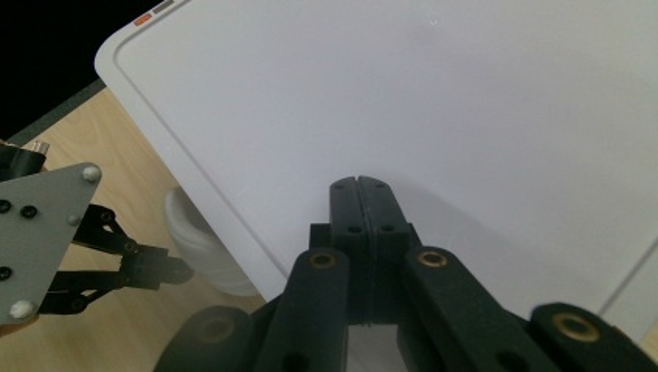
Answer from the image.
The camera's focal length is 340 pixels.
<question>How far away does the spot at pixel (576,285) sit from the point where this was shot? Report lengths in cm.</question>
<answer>10.1 centimeters.</answer>
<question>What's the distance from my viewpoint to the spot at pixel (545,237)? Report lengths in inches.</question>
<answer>4.3 inches.</answer>
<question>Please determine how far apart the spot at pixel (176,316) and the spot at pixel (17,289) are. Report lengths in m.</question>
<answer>0.184 meters.</answer>
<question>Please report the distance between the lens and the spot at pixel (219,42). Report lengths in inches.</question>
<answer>6.6 inches.</answer>
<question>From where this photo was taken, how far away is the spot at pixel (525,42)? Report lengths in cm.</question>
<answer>14.2 centimeters.</answer>
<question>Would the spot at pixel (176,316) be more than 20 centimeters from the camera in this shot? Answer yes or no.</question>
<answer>Yes.</answer>
